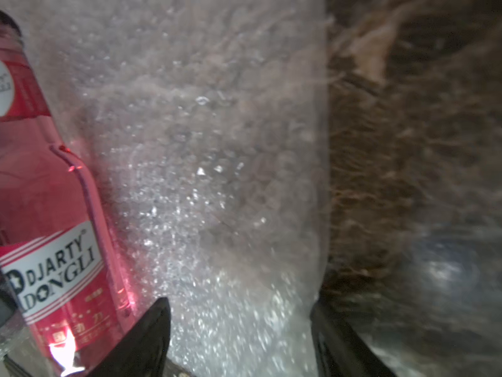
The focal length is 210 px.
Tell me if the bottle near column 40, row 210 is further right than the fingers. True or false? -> False.
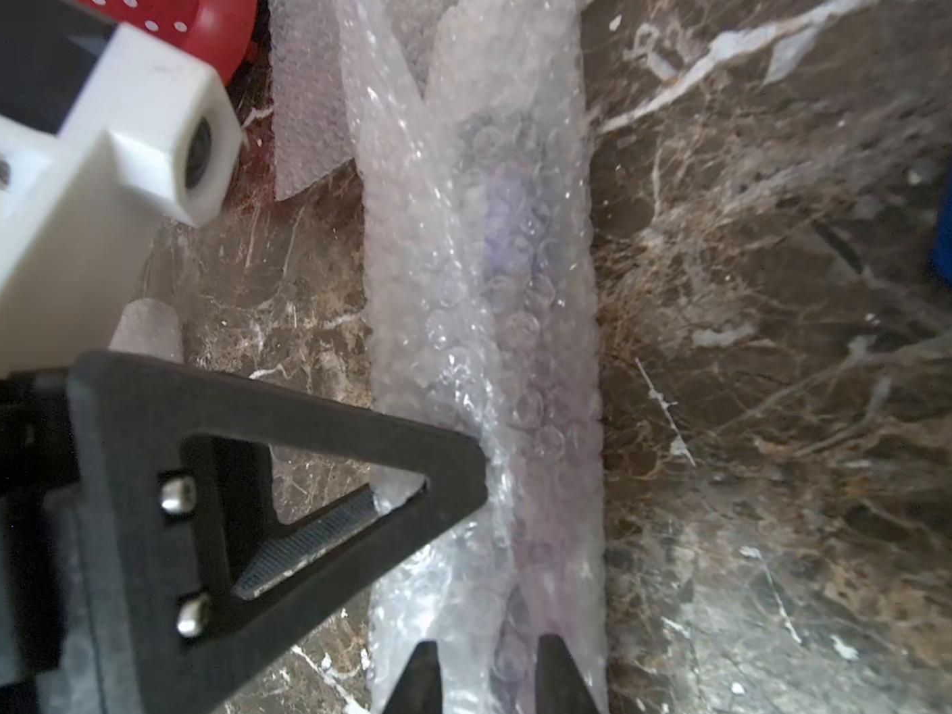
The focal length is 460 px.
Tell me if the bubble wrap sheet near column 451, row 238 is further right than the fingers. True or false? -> False.
